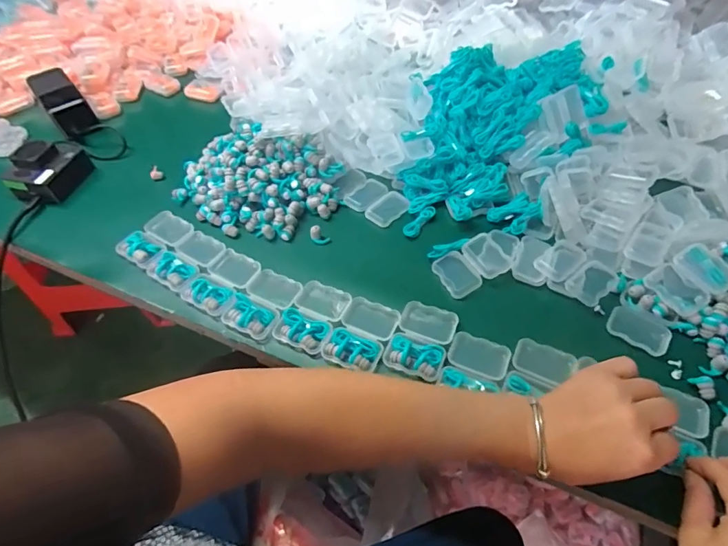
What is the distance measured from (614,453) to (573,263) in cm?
22.9

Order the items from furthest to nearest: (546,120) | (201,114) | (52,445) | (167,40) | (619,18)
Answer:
(167,40), (201,114), (619,18), (546,120), (52,445)

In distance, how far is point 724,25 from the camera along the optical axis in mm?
563

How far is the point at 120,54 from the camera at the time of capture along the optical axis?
0.794 meters

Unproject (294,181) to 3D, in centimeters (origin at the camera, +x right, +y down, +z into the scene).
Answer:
(-8.5, -11.5, 55.3)

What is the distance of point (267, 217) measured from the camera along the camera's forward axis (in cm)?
53.3

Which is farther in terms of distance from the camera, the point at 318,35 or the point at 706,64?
the point at 318,35

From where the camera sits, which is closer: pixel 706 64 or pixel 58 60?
pixel 706 64

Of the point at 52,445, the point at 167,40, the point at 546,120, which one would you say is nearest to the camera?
the point at 52,445

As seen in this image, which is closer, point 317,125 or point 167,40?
point 317,125

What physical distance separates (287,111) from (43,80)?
1.403 ft

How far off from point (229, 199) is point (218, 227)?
1.45 inches

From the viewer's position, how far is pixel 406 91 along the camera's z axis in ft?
2.094

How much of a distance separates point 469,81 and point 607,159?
20.1 centimetres

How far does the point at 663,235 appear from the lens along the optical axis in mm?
466

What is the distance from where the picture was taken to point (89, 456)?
22.2cm

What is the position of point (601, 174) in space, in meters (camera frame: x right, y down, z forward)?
(0.297, -0.123, 0.525)

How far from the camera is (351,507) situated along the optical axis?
85.8 cm

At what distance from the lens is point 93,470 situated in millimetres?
222

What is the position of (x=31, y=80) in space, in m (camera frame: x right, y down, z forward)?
(-0.524, -0.306, 0.729)

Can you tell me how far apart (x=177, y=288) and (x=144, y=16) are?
0.666 m

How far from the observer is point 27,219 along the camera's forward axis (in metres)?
0.586

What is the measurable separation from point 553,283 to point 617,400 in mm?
185
